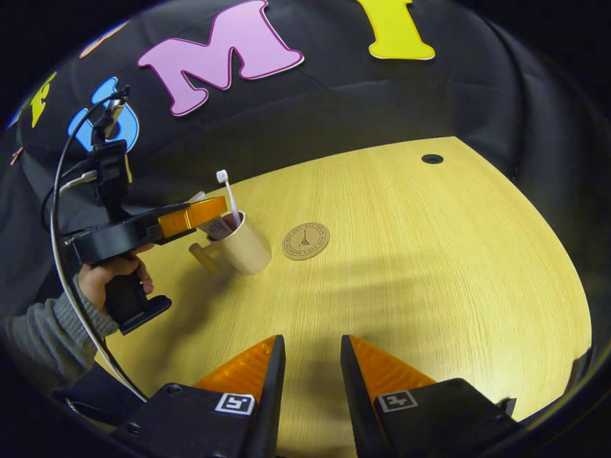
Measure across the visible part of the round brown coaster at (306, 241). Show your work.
Actual size ≈ 9.1 cm
Edges: (284, 253), (327, 229)
Size in the image = √((327 − 284)² + (253 − 229)²) = 49 px
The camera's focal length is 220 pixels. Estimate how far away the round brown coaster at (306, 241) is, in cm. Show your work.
Depth = focal length × actual size ÷ size in the image = 220 × 9.1 ÷ 49 = 40.9 cm
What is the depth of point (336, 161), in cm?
58.3
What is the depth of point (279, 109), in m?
0.467
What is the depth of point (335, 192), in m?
0.474
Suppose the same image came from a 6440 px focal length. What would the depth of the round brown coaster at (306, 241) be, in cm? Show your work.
Depth = focal length × actual size ÷ size in the image = 6440 × 9.1 ÷ 49 = 1196.0 cm
